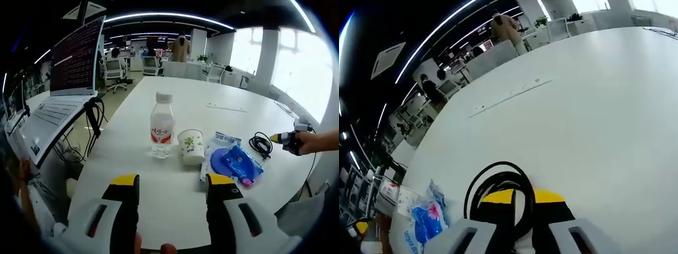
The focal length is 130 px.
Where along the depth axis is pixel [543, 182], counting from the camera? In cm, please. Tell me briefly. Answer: In this image, the depth of pixel [543, 182] is roughly 15.4cm.
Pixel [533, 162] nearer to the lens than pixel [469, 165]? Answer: Yes.
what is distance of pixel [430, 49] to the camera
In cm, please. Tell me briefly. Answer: Measured from the camera, pixel [430, 49] is 393.5cm away.
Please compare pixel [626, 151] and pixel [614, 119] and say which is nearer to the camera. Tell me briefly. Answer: Pixel [626, 151] and pixel [614, 119] differ in depth, and the closer of them is pixel [626, 151].
